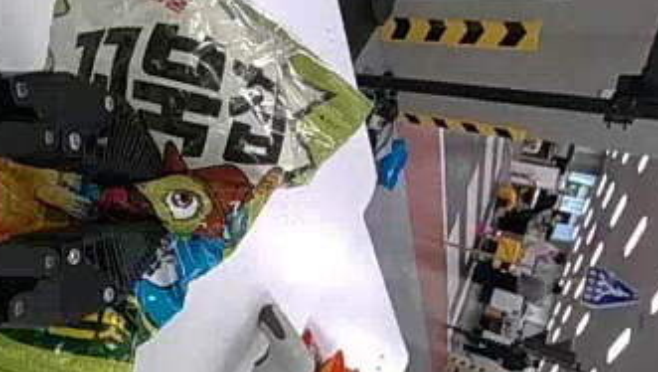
**How far into the scene is pixel [607, 323], counting from the camera?**
7.98m.

**Length of the straight line joining pixel [323, 209] and pixel [597, 124]?**
2.20m.

**Need the farther of pixel [641, 186] and pixel [597, 124] from the camera.**
Pixel [641, 186].

**which one is more distant pixel [323, 209] or pixel [12, 150]**
Pixel [323, 209].

**What's the distance to pixel [201, 144] from the camera position?**
0.20m.

